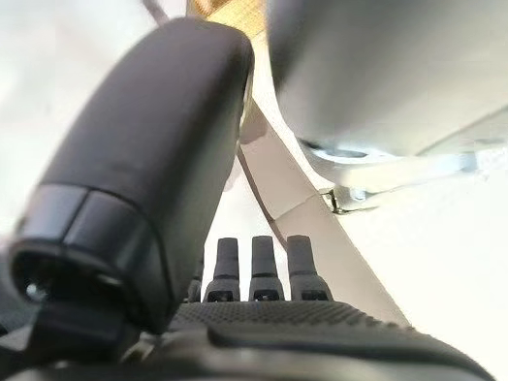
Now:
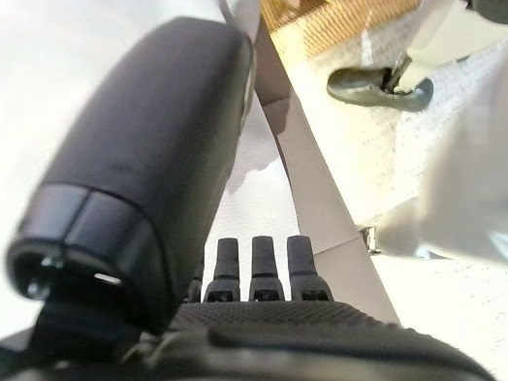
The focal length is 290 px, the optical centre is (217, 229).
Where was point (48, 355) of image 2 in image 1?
on the gripper
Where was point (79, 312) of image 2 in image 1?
on the gripper
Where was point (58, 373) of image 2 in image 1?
on the gripper
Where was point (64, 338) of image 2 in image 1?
on the gripper
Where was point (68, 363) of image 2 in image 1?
on the gripper
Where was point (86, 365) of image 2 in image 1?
on the gripper
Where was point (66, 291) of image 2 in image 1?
on the gripper
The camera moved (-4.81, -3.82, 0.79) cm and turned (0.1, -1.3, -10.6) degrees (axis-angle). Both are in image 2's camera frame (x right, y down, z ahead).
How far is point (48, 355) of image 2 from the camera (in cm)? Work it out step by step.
Same point in image 1: it moves with the camera, so can't triangulate
Depth by eye ≈ 5.0 cm
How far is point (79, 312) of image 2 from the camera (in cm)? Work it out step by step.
Same point in image 1: it moves with the camera, so can't triangulate
Depth by eye ≈ 5.1 cm
